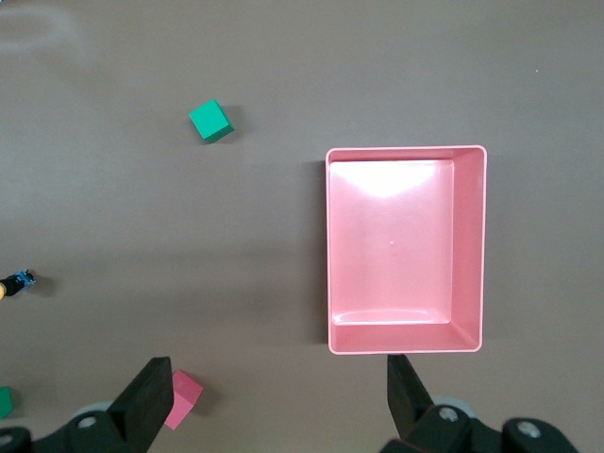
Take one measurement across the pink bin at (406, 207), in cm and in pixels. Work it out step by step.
Real size: about 25.5 cm
Edge pixels: (328, 251), (484, 248)
Size in pixels = sqrt((484 - 328)^2 + (251 - 248)^2) = 156 px
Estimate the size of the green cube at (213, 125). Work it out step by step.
Real size: about 6.0 cm
Edge pixels: (201, 106), (221, 137)
Size in pixels = sqrt((221 - 201)^2 + (137 - 106)^2) = 37 px
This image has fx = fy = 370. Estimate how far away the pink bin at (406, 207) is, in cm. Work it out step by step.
Depth = focal length * real size / size in pixels = 370 * 25.5 / 156 = 60.5 cm
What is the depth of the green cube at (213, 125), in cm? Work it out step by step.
Depth = focal length * real size / size in pixels = 370 * 6.0 / 37 = 60.0 cm
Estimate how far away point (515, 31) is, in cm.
61.6
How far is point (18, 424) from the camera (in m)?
0.71
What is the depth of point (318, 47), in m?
0.63
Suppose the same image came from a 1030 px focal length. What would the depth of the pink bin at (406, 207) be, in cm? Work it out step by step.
Depth = focal length * real size / size in pixels = 1030 * 25.5 / 156 = 168.4 cm
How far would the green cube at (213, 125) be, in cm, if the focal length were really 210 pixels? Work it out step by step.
Depth = focal length * real size / size in pixels = 210 * 6.0 / 37 = 34.1 cm
